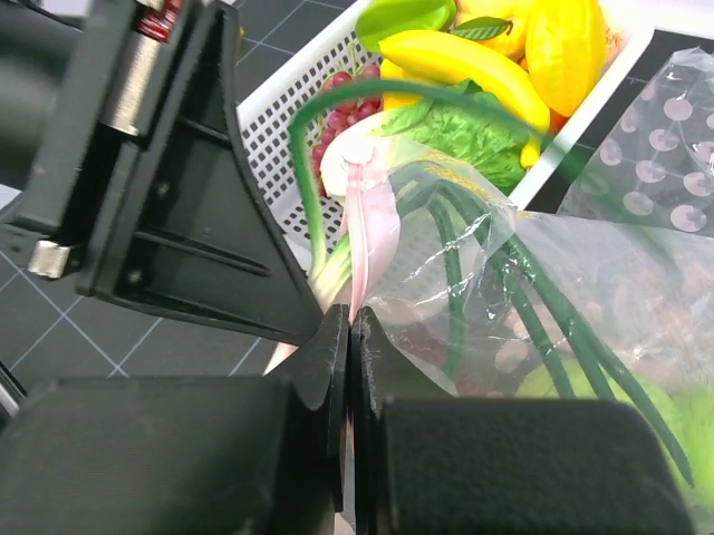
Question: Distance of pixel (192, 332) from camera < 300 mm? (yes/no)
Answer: No

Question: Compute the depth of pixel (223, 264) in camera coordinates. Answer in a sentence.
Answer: The depth at pixel (223, 264) is 157 mm.

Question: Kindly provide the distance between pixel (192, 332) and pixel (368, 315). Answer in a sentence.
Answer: The 3D distance between pixel (192, 332) and pixel (368, 315) comes to 334 mm.

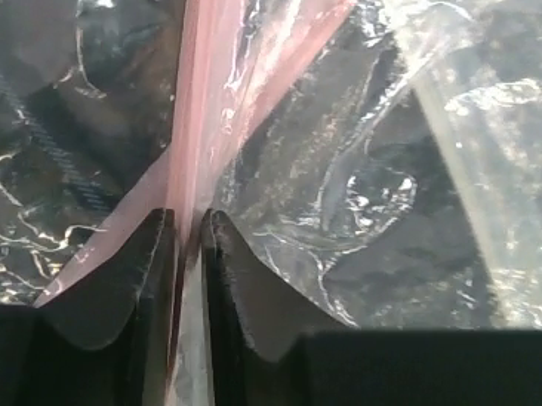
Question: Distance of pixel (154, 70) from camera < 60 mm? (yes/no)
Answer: No

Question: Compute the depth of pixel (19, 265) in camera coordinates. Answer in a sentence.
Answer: The depth at pixel (19, 265) is 151 mm.

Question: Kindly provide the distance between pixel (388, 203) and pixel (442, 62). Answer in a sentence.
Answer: The 3D distance between pixel (388, 203) and pixel (442, 62) comes to 39 mm.

